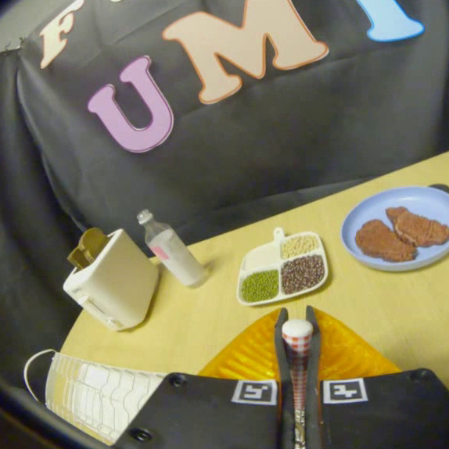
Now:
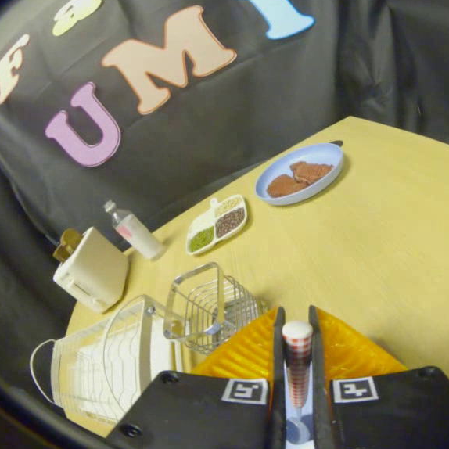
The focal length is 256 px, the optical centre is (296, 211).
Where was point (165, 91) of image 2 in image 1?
[236, 80]
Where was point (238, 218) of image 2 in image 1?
[315, 272]
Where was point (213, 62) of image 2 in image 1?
[299, 55]
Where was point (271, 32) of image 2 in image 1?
[373, 32]
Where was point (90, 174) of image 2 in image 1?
[132, 160]
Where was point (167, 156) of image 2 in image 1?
[226, 157]
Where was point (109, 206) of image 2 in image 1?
[144, 217]
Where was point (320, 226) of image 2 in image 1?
[430, 315]
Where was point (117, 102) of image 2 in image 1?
[175, 84]
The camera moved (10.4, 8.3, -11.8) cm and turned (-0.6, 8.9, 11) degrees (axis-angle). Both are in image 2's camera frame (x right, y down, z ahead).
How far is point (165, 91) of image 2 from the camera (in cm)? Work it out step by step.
Same point in image 1: (236, 80)
Lens distortion: too large to triangulate
Depth ≈ 68.4 cm
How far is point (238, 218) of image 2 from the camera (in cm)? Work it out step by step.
Same point in image 1: (315, 272)
Lens distortion: too large to triangulate
Depth ≈ 50.7 cm
